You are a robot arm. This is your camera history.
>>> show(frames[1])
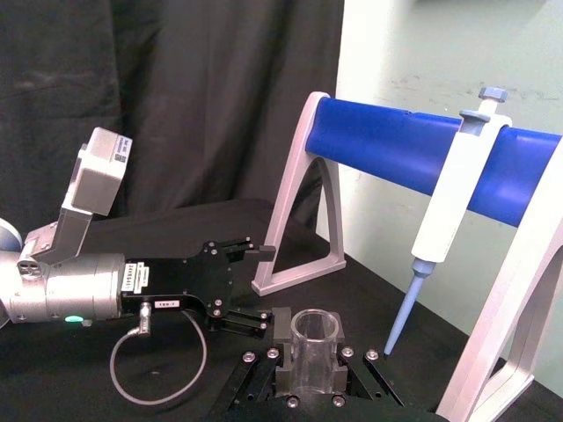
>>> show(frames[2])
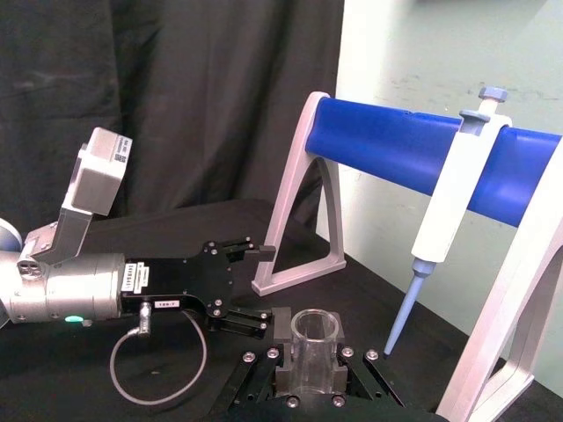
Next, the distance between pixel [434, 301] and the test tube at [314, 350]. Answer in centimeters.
Approx. 81.9 centimeters

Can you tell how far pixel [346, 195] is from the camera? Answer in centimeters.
Approx. 103.3 centimeters

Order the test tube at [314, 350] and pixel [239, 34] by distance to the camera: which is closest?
The test tube at [314, 350]

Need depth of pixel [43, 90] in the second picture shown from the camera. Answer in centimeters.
Approx. 58.0 centimeters

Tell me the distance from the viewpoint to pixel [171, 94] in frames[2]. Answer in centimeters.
Approx. 69.7 centimeters

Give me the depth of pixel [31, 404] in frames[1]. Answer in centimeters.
Approx. 32.3 centimeters

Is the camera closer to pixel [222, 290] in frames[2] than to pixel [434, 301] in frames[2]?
Yes

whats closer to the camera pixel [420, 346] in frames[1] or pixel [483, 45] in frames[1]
Pixel [420, 346] in frames[1]

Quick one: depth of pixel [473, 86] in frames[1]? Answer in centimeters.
Approx. 66.3 centimeters

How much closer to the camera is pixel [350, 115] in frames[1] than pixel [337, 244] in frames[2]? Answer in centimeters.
17.6 centimeters

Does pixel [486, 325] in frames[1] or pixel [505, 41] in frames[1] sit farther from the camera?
Pixel [505, 41] in frames[1]

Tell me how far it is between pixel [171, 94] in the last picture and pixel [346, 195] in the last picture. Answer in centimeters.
Approx. 56.6 centimeters

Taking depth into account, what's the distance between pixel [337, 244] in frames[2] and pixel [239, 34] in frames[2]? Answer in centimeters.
Approx. 46.2 centimeters

